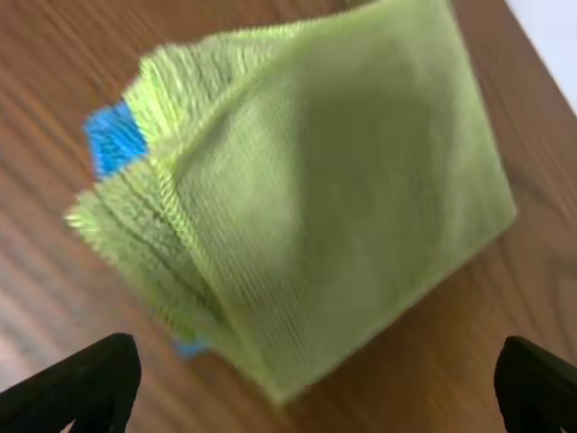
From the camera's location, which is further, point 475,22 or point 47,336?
point 475,22

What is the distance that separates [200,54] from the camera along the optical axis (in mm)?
153

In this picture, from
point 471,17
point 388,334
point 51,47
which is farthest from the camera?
point 471,17

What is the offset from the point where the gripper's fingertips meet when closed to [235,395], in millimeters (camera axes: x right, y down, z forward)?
(-31, 51, 91)

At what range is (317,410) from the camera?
19.9 centimetres

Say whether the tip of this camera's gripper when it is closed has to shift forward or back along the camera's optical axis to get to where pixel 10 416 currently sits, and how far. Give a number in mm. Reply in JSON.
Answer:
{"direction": "back", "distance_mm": 34}

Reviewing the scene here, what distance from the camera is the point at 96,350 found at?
84mm

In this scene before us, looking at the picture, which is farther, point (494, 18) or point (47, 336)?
point (494, 18)

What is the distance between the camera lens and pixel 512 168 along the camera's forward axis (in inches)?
10.02

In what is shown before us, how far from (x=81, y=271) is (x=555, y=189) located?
300mm

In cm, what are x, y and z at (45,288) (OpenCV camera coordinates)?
(-9.9, 2.9, 16.6)

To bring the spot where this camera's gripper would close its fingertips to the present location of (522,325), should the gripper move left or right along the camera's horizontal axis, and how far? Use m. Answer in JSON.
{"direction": "right", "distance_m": 0.150}

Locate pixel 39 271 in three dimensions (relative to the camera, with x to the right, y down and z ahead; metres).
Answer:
(-0.102, 0.022, 0.166)

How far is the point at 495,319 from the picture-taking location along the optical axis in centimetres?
24.1

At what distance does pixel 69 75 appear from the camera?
17.4 centimetres

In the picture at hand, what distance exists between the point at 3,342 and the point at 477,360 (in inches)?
9.63

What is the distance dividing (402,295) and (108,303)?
0.418 feet

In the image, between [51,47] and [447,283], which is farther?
[447,283]

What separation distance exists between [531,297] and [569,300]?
0.124ft

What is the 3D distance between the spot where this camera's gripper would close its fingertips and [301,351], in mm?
61

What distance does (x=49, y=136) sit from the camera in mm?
170

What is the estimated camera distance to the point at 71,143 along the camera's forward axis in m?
0.173

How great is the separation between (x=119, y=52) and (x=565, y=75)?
300 mm

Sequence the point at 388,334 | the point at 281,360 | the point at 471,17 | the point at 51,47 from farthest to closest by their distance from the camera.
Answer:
the point at 471,17
the point at 388,334
the point at 51,47
the point at 281,360

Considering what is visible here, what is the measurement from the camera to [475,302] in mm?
236

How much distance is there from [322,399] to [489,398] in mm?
115

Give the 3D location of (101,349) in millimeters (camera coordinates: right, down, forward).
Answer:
(-40, 28, 85)
